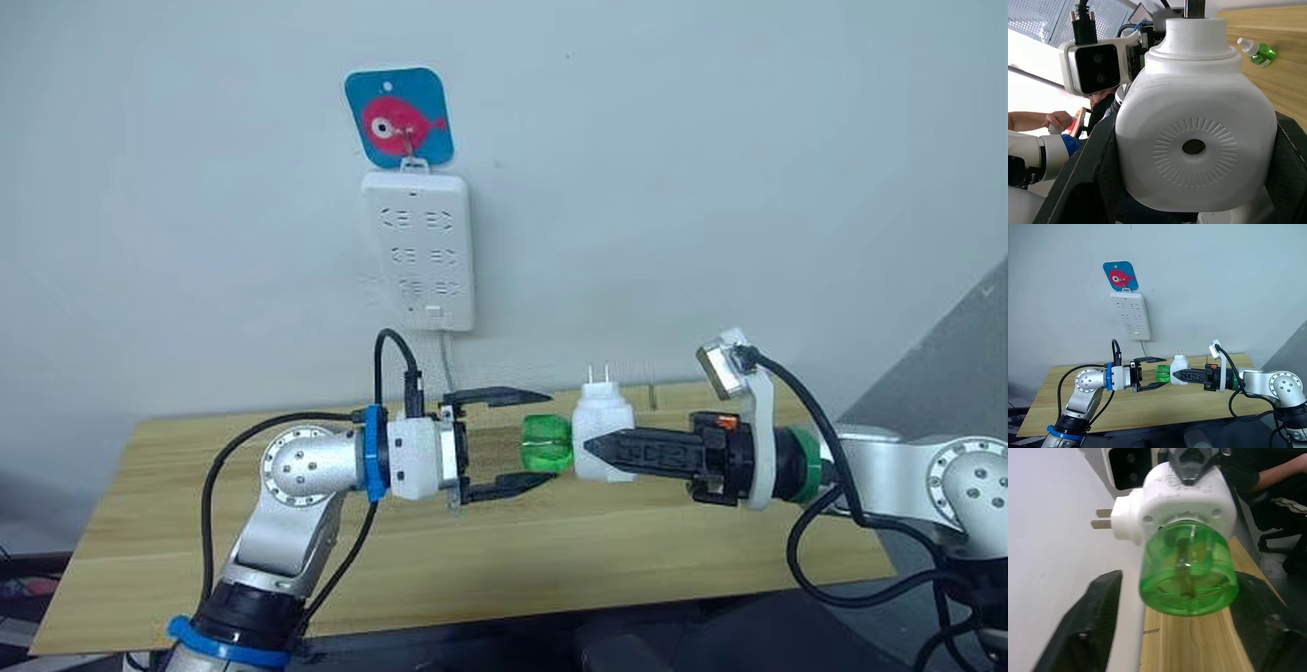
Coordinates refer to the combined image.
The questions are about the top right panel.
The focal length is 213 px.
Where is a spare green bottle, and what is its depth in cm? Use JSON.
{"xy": [1258, 52], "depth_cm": 40.2}
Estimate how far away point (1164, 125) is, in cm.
7.0
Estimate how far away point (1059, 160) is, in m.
0.308
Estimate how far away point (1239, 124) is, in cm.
7.0
